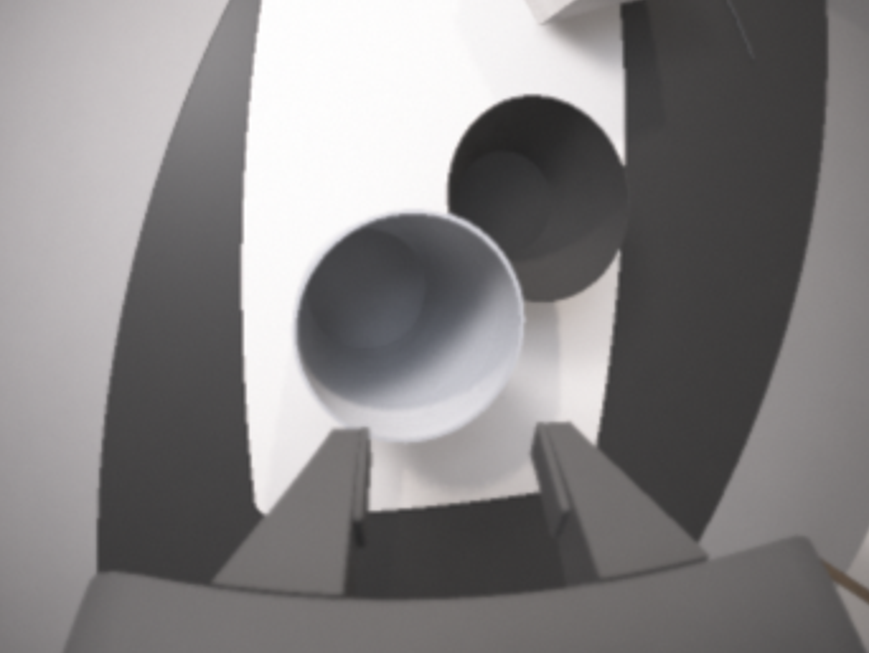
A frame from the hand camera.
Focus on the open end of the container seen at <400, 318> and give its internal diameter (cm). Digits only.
9.1
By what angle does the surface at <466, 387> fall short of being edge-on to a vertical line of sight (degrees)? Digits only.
1
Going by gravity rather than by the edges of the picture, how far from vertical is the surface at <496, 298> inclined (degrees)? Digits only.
1
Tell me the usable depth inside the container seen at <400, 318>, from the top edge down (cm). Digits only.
13.2
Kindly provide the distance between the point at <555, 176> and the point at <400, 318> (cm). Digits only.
14.9
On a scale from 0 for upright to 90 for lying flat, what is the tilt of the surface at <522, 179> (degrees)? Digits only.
90
